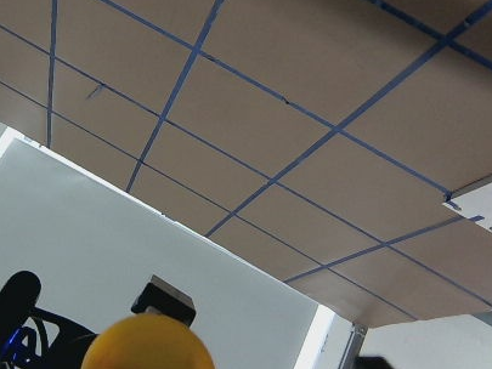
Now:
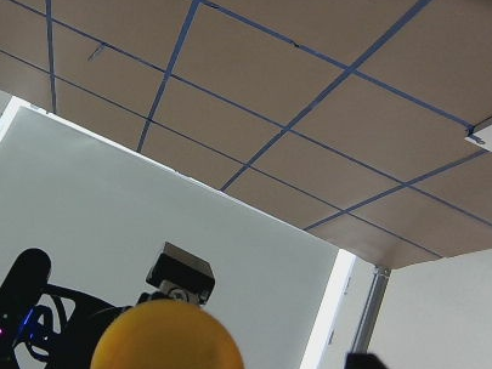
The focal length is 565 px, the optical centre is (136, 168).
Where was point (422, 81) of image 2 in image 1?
[404, 146]
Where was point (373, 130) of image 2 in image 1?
[356, 189]
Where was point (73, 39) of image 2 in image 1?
[73, 78]
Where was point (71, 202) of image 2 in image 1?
[55, 236]
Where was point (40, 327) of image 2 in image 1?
[23, 348]
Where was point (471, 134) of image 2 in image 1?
[449, 199]
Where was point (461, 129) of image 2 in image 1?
[439, 194]
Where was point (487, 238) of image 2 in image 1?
[462, 303]
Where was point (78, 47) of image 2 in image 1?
[77, 86]
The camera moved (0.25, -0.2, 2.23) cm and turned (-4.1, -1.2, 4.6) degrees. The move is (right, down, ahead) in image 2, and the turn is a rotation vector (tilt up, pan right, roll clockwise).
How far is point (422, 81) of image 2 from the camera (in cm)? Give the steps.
Same point in image 1: (404, 146)
Lens distortion: small
Without the rotation = (404, 146) rotated by (4.1, 1.2, -4.6) degrees = (416, 83)
Parallax in x = 416 - 422 = -6 px, too small to triangulate
Estimated depth ≈ 75.6 cm
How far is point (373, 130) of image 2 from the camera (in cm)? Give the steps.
Same point in image 1: (356, 189)
Lens distortion: small
Without the rotation = (356, 189) rotated by (4.1, 1.2, -4.6) degrees = (369, 130)
Parallax in x = 369 - 373 = -4 px, too small to triangulate
Estimated depth ≈ 91.4 cm
